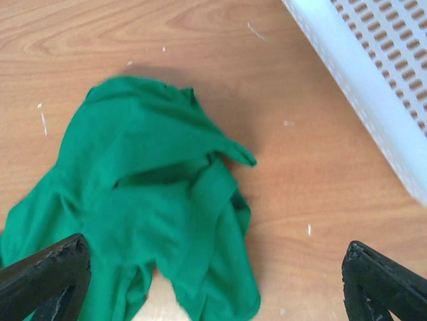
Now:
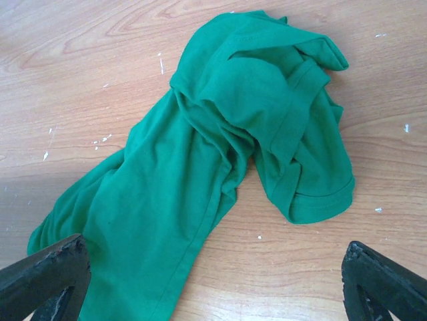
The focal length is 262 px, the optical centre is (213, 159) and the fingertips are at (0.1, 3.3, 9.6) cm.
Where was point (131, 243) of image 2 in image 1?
out of view
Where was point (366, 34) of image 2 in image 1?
[275, 119]
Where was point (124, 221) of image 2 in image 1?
out of view
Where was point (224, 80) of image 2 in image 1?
[110, 224]
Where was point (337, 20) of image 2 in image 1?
[246, 97]
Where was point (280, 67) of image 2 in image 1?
[181, 177]
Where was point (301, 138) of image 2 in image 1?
[207, 269]
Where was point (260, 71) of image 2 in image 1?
[155, 203]
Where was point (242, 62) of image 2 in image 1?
[131, 197]
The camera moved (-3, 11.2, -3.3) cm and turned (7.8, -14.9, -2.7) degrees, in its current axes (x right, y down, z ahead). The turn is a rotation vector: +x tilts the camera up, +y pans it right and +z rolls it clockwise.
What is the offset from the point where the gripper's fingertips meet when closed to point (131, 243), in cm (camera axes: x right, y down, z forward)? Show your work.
In image 1: out of view, so can't triangulate
Estimated depth ~ 24.8 cm
Right of the camera = (x - centre x) * depth / focal length = (131 - 213) * 24.8 / 262 = -7.8 cm
Down from the camera = (y - centre y) * depth / focal length = (243 - 159) * 24.8 / 262 = 8.0 cm
Offset = (right, down, depth) - fingertips = (-7.8, 8.0, 24.8) - (0.1, 3.3, 9.6) = (-7.9, 4.7, 15.2) cm
Between the fingers? no
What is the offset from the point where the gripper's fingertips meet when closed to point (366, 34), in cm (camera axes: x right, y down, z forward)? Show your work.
In image 1: (275, 119)
Lens distortion: small
With the camera's turn undone = (275, 119) rotated by (-7.8, 14.9, 2.7) degrees = (354, 158)
Parallax in y = 158 - 34 = 124 px
Pixels from centre = 158 - 159 = -1 px
Depth = (focal length * move down - pixels from centre * move ahead) / parallax = (262 * 11.2 - (-1) * (-3.3)) / 124 = (2934.4 - 3.3) / 124 = 2931.1 / 124 = 23.6 cm
Right of the camera ~ 14.0 cm
Down from the camera ~ -11.4 cm
Offset = (right, down, depth) - fingertips = (14.0, -11.4, 23.6) - (0.1, 3.3, 9.6) = (13.9, -14.7, 14.0) cm
Between the fingers? no
